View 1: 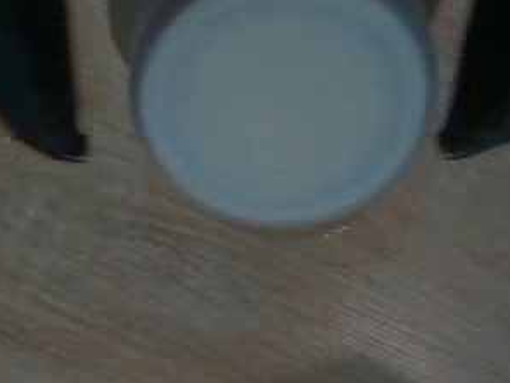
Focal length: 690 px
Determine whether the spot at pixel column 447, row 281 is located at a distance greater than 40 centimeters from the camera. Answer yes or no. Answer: No.
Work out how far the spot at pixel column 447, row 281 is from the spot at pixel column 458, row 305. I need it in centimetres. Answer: 1.5 centimeters.
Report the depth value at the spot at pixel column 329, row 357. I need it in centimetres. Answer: 29.4 centimeters.
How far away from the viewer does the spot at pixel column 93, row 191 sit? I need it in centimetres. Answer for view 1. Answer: 24.8 centimeters.
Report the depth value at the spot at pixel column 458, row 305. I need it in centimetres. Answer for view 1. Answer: 27.5 centimeters.
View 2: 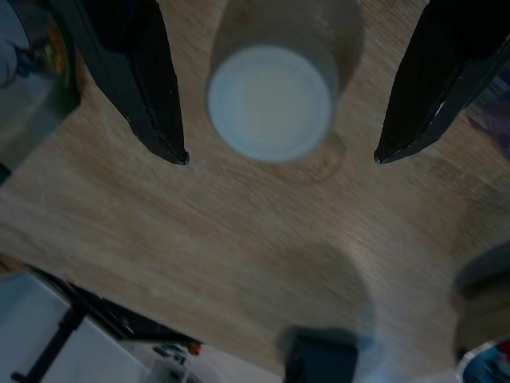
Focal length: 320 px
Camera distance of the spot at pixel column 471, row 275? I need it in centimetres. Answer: 28.8 centimeters.
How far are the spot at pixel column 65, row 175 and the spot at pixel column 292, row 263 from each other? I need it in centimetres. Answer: 24.1 centimeters.
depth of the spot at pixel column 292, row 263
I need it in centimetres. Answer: 32.4 centimeters.
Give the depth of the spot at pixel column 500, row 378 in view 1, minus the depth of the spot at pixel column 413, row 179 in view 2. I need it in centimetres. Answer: 6.6 centimeters.
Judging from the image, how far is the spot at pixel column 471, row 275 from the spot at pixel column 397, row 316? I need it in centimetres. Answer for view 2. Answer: 9.7 centimeters.
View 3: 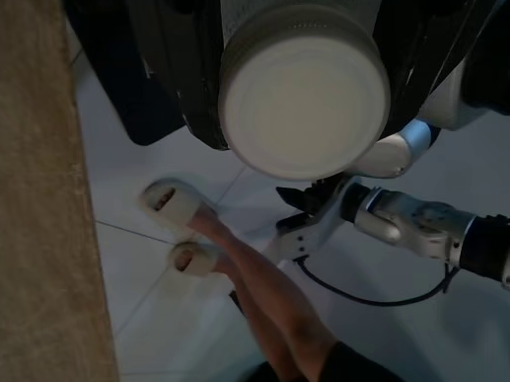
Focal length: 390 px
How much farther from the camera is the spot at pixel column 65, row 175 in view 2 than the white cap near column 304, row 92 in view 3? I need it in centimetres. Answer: 23.0 centimeters.
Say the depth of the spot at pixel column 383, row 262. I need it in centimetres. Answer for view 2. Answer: 29.9 centimeters.
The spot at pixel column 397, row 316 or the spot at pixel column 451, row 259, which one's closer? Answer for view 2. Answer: The spot at pixel column 451, row 259.
